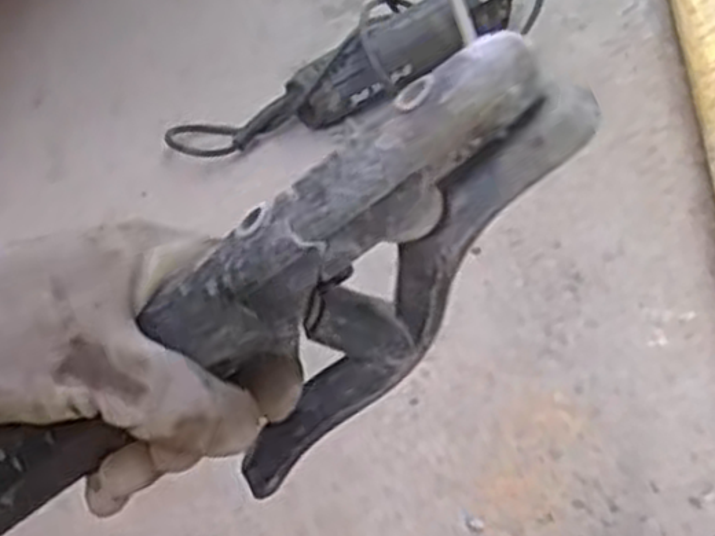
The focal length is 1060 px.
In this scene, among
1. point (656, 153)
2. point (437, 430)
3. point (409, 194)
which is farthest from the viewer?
point (656, 153)

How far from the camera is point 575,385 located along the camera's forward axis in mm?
727

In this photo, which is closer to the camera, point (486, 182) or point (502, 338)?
point (486, 182)

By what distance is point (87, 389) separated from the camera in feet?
1.072

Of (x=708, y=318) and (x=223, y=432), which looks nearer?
(x=223, y=432)

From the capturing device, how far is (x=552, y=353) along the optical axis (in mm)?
749

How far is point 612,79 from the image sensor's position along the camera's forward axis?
1002 millimetres

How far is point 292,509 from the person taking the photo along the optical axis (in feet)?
2.131

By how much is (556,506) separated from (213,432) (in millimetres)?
365

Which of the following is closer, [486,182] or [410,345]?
[486,182]

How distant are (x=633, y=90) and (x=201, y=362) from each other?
0.733m

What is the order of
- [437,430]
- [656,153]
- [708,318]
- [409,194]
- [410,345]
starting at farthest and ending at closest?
[656,153] → [708,318] → [437,430] → [410,345] → [409,194]

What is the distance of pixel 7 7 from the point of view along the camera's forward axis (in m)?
1.143

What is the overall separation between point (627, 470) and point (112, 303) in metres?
0.428

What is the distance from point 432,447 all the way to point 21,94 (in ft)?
1.733

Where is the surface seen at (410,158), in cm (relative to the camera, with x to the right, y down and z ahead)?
(1.5, -3.2, 30.9)

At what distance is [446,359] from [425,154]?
43.3cm

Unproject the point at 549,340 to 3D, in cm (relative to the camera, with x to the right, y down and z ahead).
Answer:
(13.6, 5.1, 75.8)

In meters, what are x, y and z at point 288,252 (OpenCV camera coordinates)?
(-0.021, -0.005, 0.329)

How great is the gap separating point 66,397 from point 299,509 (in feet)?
1.124

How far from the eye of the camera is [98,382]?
0.326 m

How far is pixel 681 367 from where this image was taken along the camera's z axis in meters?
0.736

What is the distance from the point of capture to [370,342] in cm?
36.0
